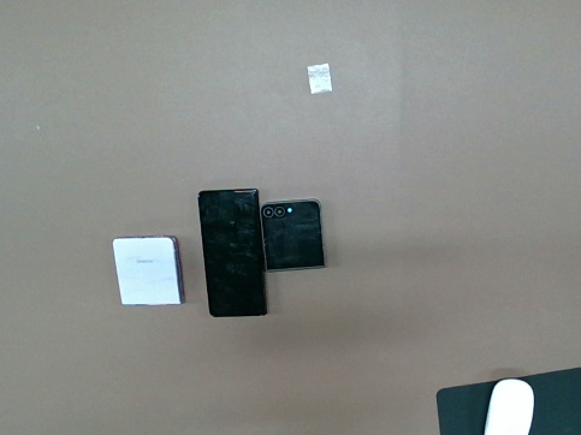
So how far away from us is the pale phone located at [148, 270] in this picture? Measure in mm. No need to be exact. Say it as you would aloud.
five hundred sixty-four millimetres
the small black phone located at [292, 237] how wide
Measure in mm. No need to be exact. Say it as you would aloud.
seventy-one millimetres
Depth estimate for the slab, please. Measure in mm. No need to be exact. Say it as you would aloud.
five hundred sixty-seven millimetres
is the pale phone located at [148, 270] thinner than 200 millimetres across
yes
